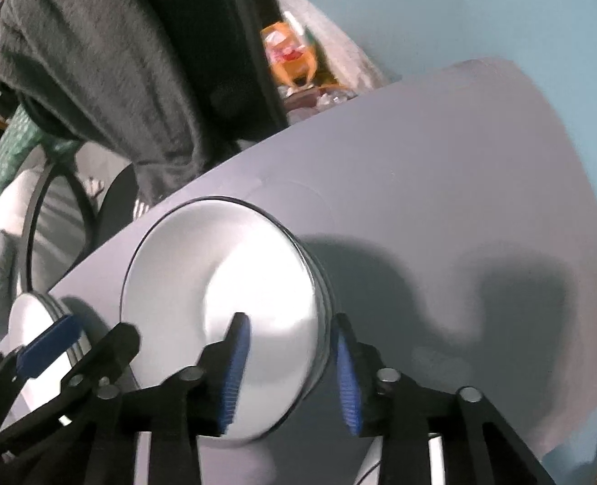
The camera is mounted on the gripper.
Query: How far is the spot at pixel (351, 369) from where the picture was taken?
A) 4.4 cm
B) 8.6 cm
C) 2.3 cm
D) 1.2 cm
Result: B)
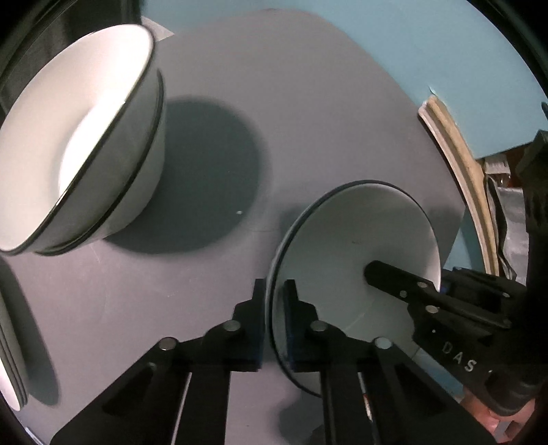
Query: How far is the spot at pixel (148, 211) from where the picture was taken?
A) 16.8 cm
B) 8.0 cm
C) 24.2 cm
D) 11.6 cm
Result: D)
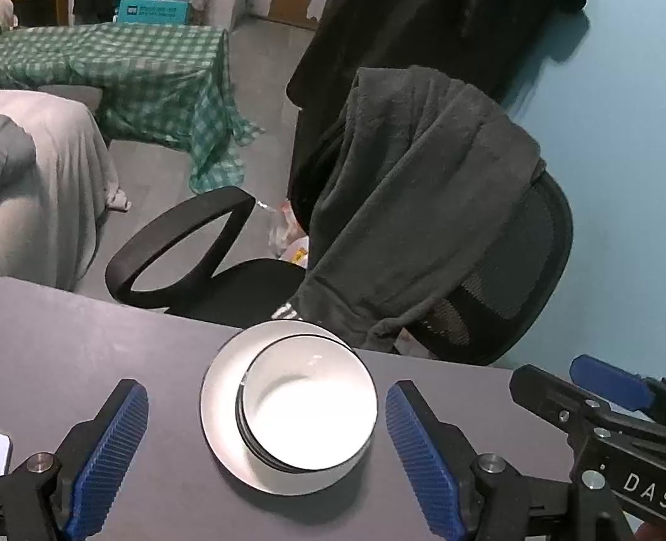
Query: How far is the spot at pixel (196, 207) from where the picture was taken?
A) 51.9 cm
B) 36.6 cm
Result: A)
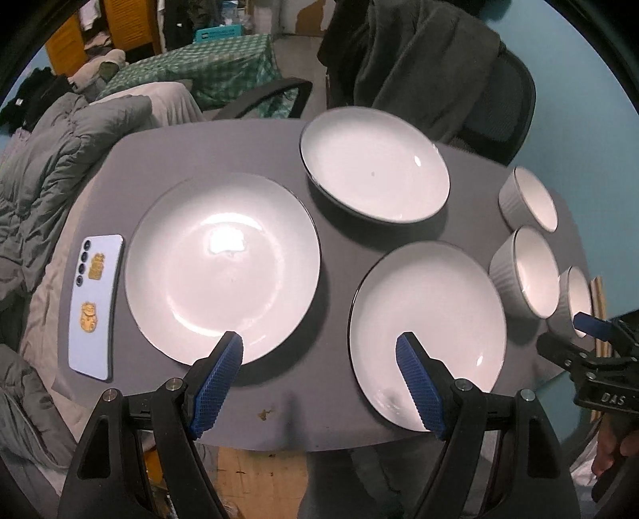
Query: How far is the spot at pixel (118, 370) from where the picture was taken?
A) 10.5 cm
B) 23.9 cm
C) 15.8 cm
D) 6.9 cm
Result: C)
